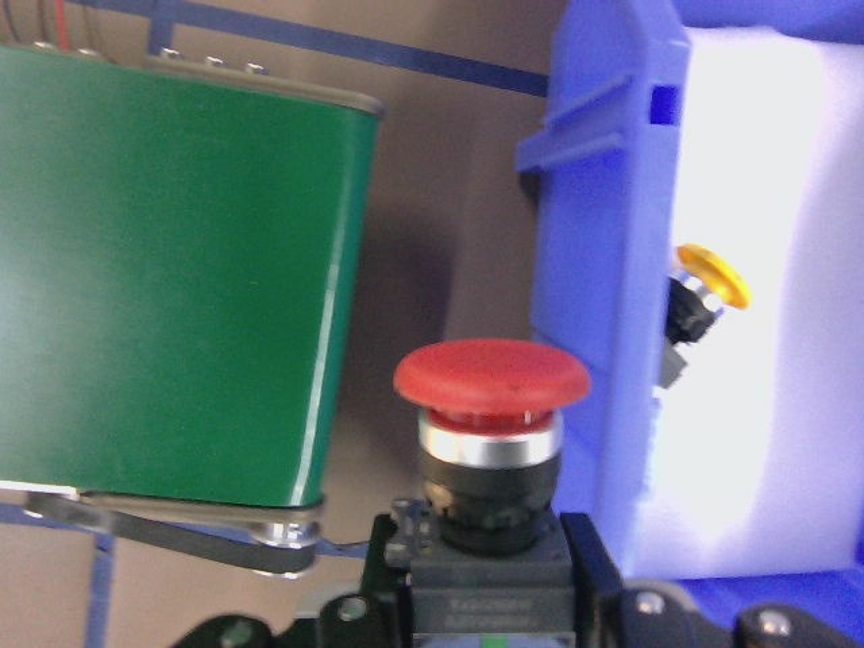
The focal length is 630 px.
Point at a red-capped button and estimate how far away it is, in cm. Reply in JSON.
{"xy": [473, 377], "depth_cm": 13.0}
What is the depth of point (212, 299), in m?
0.225
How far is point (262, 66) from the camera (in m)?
0.279
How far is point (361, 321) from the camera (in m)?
0.302
